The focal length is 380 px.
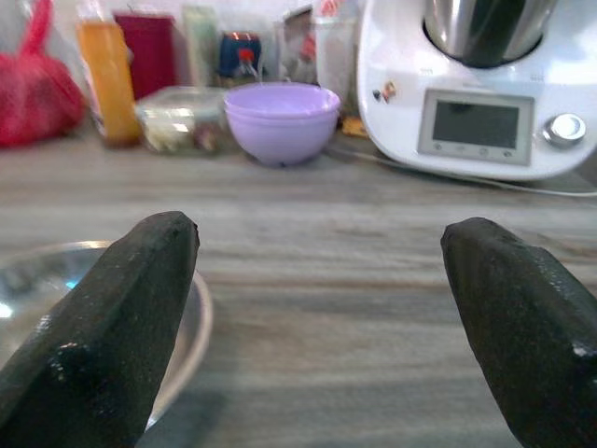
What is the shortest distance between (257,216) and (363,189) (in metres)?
0.128

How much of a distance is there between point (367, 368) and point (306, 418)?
45mm

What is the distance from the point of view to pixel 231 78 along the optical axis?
644 mm

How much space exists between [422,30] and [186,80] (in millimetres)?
434

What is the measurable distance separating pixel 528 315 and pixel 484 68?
457mm

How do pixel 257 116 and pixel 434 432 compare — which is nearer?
pixel 434 432

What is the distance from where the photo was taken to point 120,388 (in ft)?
0.205

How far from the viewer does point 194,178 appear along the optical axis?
43.0 centimetres

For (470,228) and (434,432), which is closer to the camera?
(470,228)

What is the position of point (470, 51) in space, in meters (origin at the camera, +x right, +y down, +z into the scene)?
(0.198, -0.193, 0.436)

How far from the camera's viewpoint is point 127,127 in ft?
1.635

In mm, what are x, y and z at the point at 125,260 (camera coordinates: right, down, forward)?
(-33, 8, 71)

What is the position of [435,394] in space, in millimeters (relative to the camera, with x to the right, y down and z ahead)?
(69, 89, 191)

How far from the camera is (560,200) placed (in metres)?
0.406

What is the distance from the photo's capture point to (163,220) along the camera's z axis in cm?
9.0

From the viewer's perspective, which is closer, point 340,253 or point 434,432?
point 434,432

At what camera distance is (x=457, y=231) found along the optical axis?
0.318ft

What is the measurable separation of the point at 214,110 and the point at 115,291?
448 millimetres

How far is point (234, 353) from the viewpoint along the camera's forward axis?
210 mm

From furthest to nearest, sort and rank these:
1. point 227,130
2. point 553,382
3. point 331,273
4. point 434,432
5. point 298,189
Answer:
point 227,130 → point 298,189 → point 331,273 → point 434,432 → point 553,382

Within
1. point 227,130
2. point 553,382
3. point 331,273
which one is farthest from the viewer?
point 227,130

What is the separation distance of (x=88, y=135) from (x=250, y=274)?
0.422 meters

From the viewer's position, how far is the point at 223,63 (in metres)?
0.644
